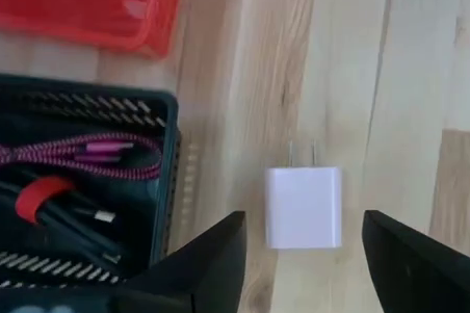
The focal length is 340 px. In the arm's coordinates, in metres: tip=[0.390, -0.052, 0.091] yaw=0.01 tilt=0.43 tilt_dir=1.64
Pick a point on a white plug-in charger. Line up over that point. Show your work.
White plug-in charger: pixel (304, 199)
Spot straight below the gripper: (301, 215)
Error right in the image ~ 0.002 m
Error up in the image ~ 0.009 m
Image right, in the arm's axes = (cos(yaw), sin(yaw)) = (cos(0.01), sin(0.01)) = (1.000, 0.010)
Image up, in the arm's axes = (-sin(yaw), cos(yaw)) = (-0.010, 1.000)
Move = error right * image right + error up * image up = 0.002 * (1.000, 0.010) + 0.009 * (-0.010, 1.000) = (0.002, 0.009) m
Target = tip + move = (0.390, -0.052) + (0.002, 0.009) = (0.392, -0.043) m
Distance to move = sqrt(0.002**2 + 0.009**2) = 0.009 m
Lined up before the move (within 0.02 m)? 0.009 < 0.02, so yes
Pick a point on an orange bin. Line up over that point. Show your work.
Orange bin: pixel (112, 12)
Spot straight below the gripper: (301, 215)
Error right in the image ~ -0.115 m
Error up in the image ~ 0.123 m
Image right, in the arm's axes = (cos(yaw), sin(yaw)) = (cos(0.01), sin(0.01)) = (1.000, 0.010)
Image up, in the arm's axes = (-sin(yaw), cos(yaw)) = (-0.010, 1.000)
Move = error right * image right + error up * image up = -0.115 * (1.000, 0.010) + 0.123 * (-0.010, 1.000) = (-0.116, 0.122) m
Target = tip + move = (0.390, -0.052) + (-0.116, 0.122) = (0.274, 0.070) m
Distance to move = sqrt((-0.116)**2 + 0.122**2) = 0.168 m
Lined up before the move (within 0.02 m)? 0.168 >= 0.02, so no
